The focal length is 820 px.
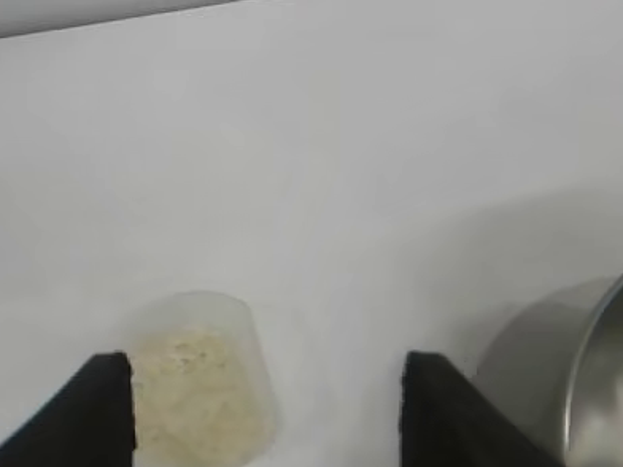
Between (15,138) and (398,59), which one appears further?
(398,59)

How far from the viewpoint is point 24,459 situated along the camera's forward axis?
8.8 centimetres

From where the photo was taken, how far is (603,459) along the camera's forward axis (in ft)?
1.273

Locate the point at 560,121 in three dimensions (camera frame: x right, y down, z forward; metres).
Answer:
(0.138, -0.062, 0.465)

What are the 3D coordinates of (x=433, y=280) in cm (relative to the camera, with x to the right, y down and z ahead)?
(6.1, 2.4, 41.6)

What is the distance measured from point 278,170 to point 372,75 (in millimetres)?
82

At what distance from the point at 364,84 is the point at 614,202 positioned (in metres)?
0.147

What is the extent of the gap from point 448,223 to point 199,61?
0.522 feet

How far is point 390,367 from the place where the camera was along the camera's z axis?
1.298ft

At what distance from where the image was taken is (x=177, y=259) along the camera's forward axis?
0.398m

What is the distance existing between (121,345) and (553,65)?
29.0cm

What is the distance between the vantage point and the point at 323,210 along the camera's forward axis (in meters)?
0.420

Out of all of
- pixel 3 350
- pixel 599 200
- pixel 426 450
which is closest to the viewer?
pixel 426 450

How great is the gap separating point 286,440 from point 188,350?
6.1cm

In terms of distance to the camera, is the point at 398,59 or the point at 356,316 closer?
the point at 356,316

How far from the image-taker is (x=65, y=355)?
371mm

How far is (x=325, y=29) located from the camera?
46.6 centimetres

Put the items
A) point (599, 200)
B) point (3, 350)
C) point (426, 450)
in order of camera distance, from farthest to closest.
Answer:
point (599, 200) → point (3, 350) → point (426, 450)

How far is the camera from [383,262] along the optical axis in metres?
0.415

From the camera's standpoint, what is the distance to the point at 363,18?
474 mm

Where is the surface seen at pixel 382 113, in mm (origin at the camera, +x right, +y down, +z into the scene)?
(38, -65, 450)

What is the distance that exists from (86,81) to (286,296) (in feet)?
0.510

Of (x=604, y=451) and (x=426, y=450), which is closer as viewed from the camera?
(x=426, y=450)
